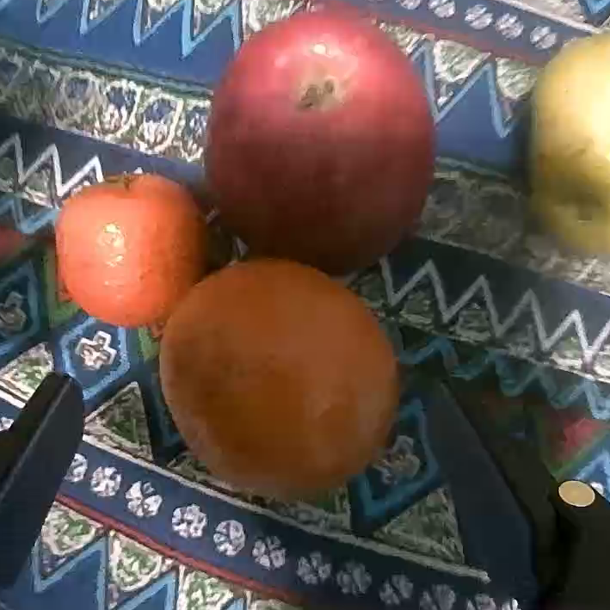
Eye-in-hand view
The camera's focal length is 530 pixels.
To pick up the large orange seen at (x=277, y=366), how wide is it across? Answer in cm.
approximately 5.3 centimetres
